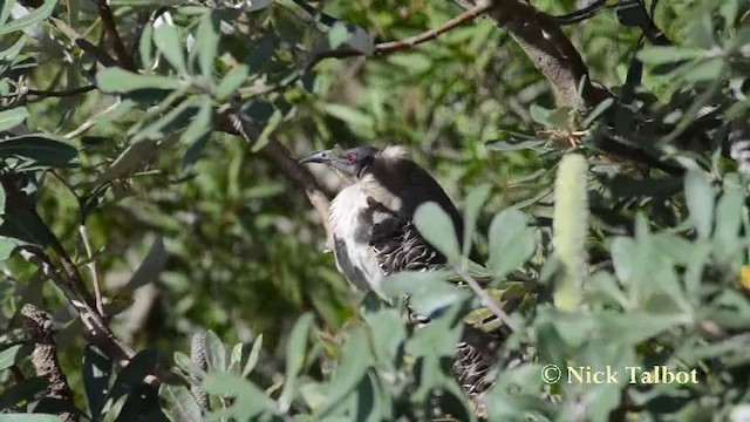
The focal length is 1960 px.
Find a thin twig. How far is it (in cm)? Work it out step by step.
Pixel: (93, 269)
Endpoints: (82, 222), (104, 318)
Apparent size = √((104 − 82)² + (318 − 222)²) = 98 px
True size ≈ 6.1 cm
Distance from the camera = focal length × true size / apparent size = 1960 × 6.1 / 98 = 122.0 cm
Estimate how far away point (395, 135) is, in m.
1.743
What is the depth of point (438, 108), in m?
1.716
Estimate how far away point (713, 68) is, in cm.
84.6
